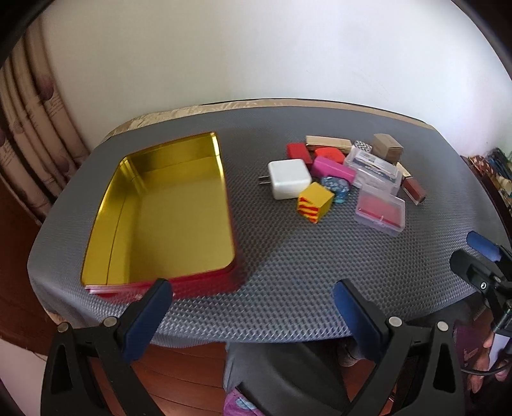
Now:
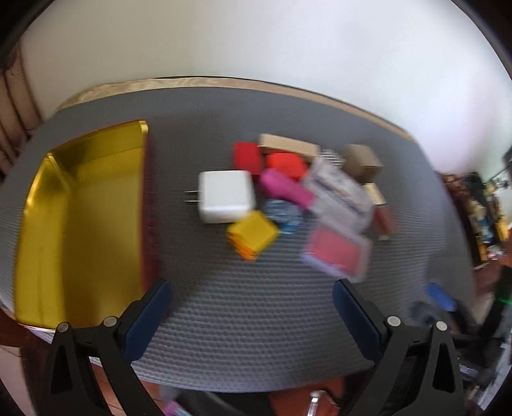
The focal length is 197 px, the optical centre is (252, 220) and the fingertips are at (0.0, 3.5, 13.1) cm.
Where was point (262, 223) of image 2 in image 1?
[322, 189]
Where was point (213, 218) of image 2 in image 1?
[281, 192]
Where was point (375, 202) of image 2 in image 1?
[403, 174]
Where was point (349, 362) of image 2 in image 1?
[412, 302]
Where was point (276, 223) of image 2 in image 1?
[332, 191]
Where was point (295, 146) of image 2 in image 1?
[334, 142]
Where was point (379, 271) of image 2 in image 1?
[419, 225]
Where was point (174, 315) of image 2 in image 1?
[259, 268]
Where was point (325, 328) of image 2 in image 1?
[386, 269]
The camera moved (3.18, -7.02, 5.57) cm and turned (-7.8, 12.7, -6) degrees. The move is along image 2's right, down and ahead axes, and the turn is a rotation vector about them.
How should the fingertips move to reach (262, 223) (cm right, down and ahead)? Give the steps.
In image 1: (322, 189)
Lens distortion: small
With the camera's turn undone = (322, 189) rotated by (7.8, -12.7, 6) degrees = (281, 168)
Parallax in y = 168 - 223 = -55 px
Pixels from centre = 168 - 220 = -52 px
Depth = (focal length * move down - pixels from centre * move ahead) / parallax = (197 * (-7.02) - (-52) * 5.57) / (-55) = (-1382.94 - (-289.64)) / (-55) = -1093.3 / (-55) = 19.9 cm
Right of the camera = (x - centre x) * depth / focal length = (262 - 252) * 19.9 / 197 = 1.0 cm
Down from the camera = (y - centre y) * depth / focal length = (223 - 220) * 19.9 / 197 = 0.3 cm
Offset = (right, down, depth) - fingertips = (1.0, 0.3, 19.9) - (0.0, 3.5, 13.1) = (1.0, -3.2, 6.8) cm
If I closed now, would that point be between the fingertips? no
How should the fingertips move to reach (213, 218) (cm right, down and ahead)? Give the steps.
In image 1: (281, 192)
Lens distortion: small
With the camera's turn undone = (281, 192) rotated by (7.8, -12.7, 6) degrees = (242, 165)
Parallax in y = 165 - 218 = -53 px
Pixels from centre = 165 - 220 = -55 px
Depth = (focal length * move down - pixels from centre * move ahead) / parallax = (197 * (-7.02) - (-55) * 5.57) / (-53) = (-1382.94 - (-306.35)) / (-53) = -1076.59 / (-53) = 20.3 cm
Right of the camera = (x - centre x) * depth / focal length = (213 - 252) * 20.3 / 197 = -4.0 cm
Down from the camera = (y - centre y) * depth / focal length = (218 - 220) * 20.3 / 197 = -0.2 cm
Offset = (right, down, depth) - fingertips = (-4.0, -0.2, 20.3) - (0.0, 3.5, 13.1) = (-4.0, -3.7, 7.2) cm
If I closed now, would that point be between the fingertips? no
